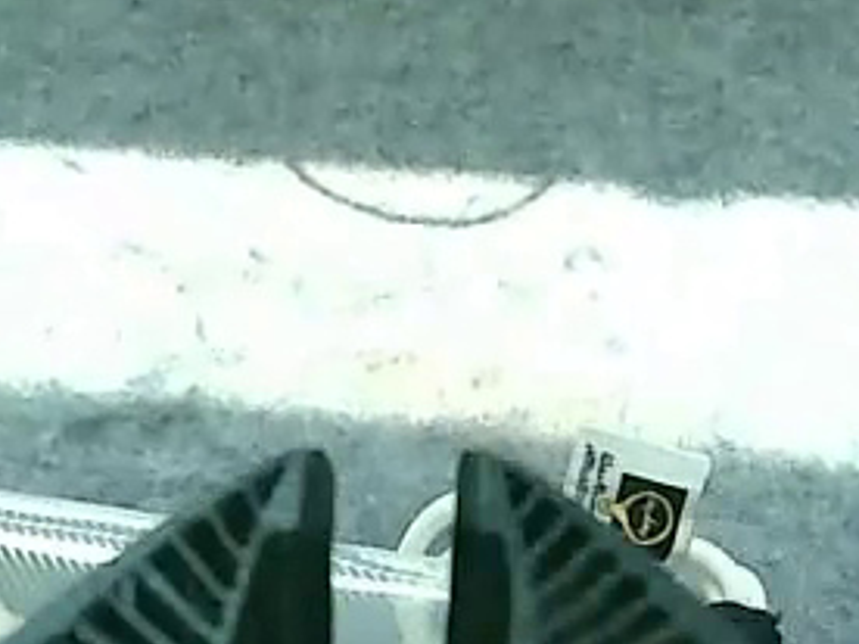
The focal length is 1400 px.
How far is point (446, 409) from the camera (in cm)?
32.8
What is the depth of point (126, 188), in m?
0.354
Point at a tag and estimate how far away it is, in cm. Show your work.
Pixel: (642, 486)
Opposite edges: (568, 474), (691, 509)
Apparent span = √((691 − 568)² + (509 − 474)²) = 128 px
Real span ≈ 2.9 cm
Distance = focal length × real span ÷ apparent span = 1400 × 2.9 ÷ 128 = 31.7 cm
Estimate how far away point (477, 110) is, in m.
0.379
